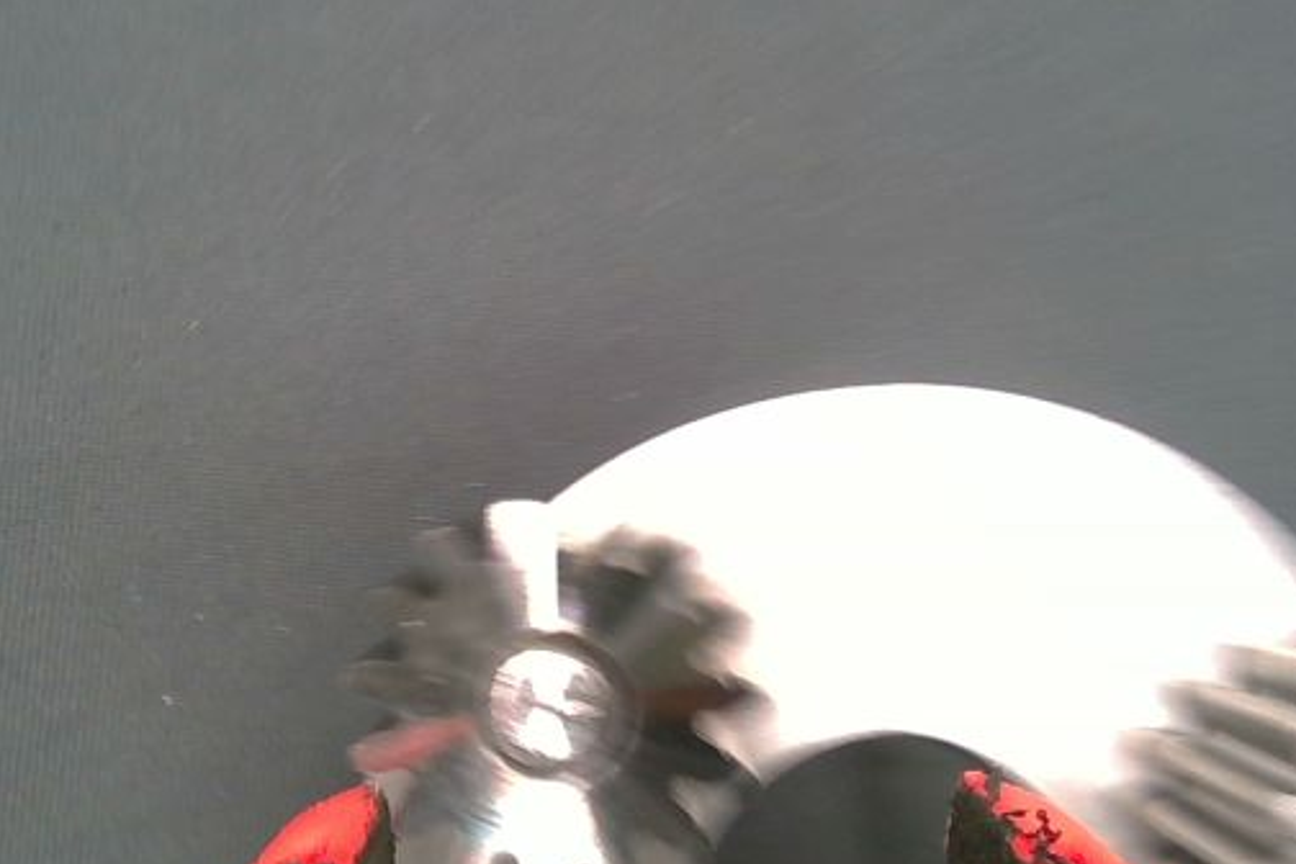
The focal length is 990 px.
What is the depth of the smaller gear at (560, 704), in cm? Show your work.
Physical size ≈ 4.1 cm
Opposite edges: (497, 859), (630, 533)
Size in pixels = sqrt((630 - 497)^2 + (859 - 533)^2) = 352 px
Depth = focal length * physical size / size in pixels = 990 * 4.1 / 352 = 11.5 cm
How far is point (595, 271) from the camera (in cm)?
12.8
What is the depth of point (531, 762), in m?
0.104
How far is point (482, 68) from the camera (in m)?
0.126
